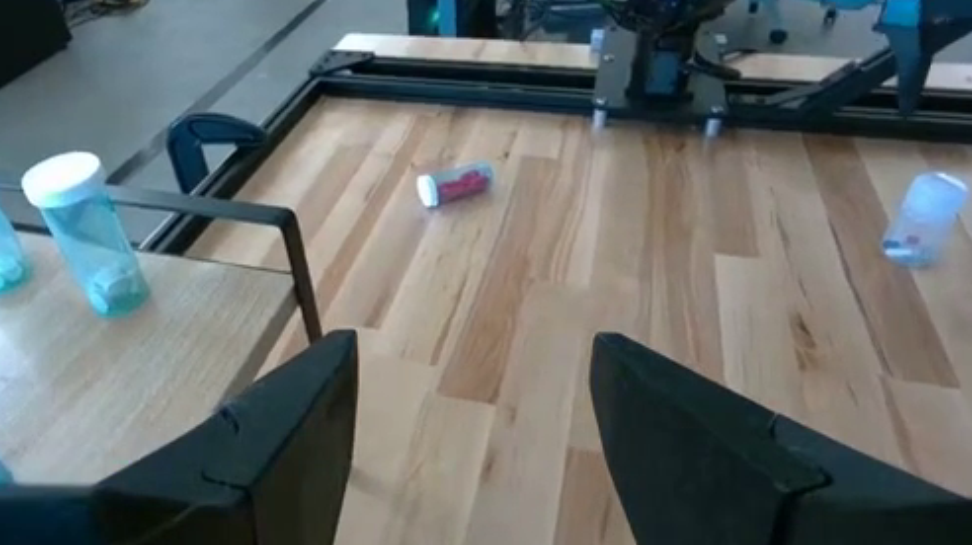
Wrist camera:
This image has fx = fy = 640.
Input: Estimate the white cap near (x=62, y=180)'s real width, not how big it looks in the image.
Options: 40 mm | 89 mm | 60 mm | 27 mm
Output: 27 mm
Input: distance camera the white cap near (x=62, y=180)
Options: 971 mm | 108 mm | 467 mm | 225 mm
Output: 225 mm
